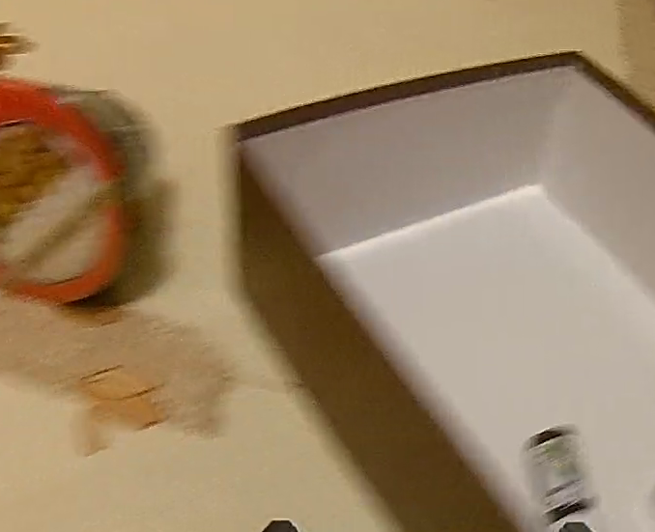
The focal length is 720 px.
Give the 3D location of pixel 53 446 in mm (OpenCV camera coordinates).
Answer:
(-148, 90, 355)

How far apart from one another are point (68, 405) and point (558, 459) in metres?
0.262

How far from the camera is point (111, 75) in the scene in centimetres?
60.3

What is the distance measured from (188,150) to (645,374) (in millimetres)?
358

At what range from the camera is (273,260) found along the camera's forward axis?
349 millimetres

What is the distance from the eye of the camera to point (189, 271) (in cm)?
44.6

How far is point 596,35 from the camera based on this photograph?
0.727 meters

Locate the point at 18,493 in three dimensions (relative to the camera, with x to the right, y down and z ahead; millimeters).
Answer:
(-163, 111, 335)

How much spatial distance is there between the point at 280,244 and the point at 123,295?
144 mm

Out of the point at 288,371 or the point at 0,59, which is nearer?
the point at 288,371

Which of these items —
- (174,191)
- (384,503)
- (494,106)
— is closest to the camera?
(384,503)

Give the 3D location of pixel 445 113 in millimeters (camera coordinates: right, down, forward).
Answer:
(69, -93, 427)

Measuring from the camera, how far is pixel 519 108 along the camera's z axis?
18.03 inches

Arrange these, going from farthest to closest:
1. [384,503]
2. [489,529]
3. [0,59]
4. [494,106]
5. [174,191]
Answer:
1. [0,59]
2. [174,191]
3. [494,106]
4. [384,503]
5. [489,529]

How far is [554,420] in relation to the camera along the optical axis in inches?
15.10

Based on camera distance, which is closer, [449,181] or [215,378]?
[215,378]

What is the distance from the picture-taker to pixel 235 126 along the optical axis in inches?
14.04

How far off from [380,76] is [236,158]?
12.11 inches

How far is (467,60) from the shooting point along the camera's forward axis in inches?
25.94

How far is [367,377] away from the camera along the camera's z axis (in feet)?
0.954

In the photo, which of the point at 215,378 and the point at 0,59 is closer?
the point at 215,378

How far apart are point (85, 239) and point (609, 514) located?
32.3 centimetres

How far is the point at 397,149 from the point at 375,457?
19.3 centimetres
